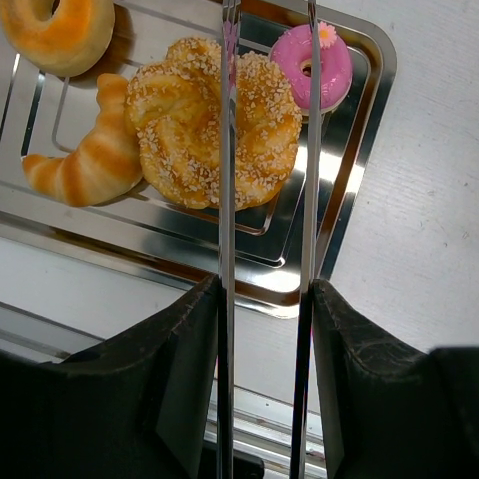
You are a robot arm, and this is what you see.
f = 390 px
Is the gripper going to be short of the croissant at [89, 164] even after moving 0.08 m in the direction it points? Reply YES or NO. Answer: YES
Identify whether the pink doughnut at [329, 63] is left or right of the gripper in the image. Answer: right
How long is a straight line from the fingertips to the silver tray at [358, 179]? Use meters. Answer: 0.213 m
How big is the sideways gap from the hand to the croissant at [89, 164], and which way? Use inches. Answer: 5.6 in left
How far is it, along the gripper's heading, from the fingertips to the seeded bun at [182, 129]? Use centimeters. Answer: 14.9 cm
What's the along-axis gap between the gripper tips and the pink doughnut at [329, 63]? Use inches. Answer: 8.5 in
